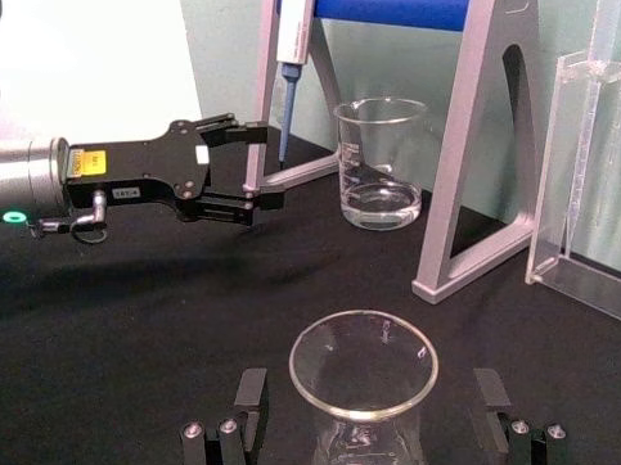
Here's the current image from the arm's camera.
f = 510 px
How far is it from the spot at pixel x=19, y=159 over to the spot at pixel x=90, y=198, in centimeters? 4.8cm
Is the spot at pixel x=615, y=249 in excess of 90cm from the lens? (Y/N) N
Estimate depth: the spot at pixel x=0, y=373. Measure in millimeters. 377mm
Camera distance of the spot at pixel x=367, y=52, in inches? 23.7in
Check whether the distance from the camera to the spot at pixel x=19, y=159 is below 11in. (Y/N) N
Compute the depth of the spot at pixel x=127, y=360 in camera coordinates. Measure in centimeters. 37.7cm
